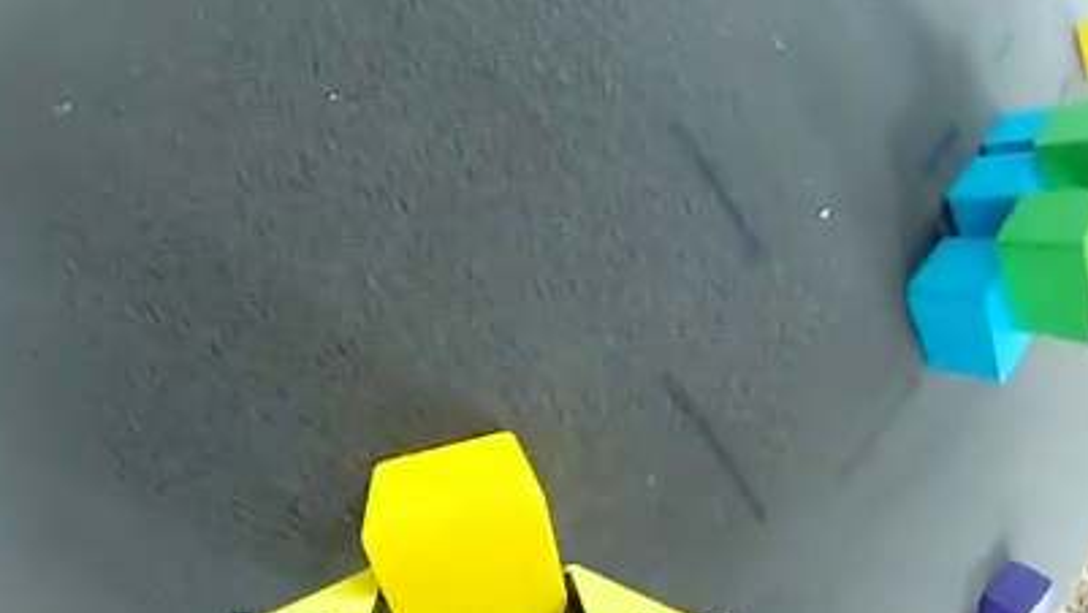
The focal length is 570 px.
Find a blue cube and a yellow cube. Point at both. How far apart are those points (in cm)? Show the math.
Blue cube: at (967, 329), depth ≈ 11.3 cm
Yellow cube: at (459, 541), depth ≈ 8.7 cm
Difference across the image ≈ 14.1 cm
Depth difference = 11.3 − 8.7 = 2.6 cm
Straight-line distance = √(difference across the image² + depth difference²) = √(14.1² + 2.6²) = 14.3 cm
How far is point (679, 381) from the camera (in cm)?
12.1
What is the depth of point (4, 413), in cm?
9.7
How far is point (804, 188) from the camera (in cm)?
11.9
